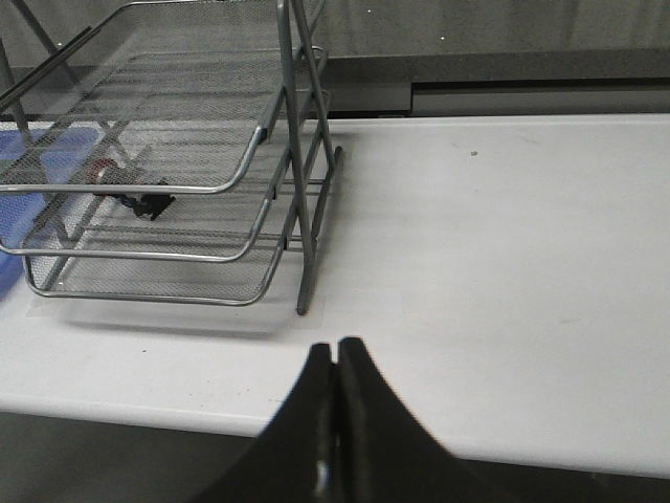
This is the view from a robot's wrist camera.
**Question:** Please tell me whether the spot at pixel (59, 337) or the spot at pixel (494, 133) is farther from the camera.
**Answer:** the spot at pixel (494, 133)

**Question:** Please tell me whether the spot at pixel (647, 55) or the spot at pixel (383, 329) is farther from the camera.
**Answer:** the spot at pixel (647, 55)

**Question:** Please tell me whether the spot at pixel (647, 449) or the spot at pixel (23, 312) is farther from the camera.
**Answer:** the spot at pixel (23, 312)

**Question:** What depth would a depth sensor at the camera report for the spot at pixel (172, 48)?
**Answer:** ~61.3 centimeters

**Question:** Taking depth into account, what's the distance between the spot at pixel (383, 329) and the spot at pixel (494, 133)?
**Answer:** ~34.6 centimeters

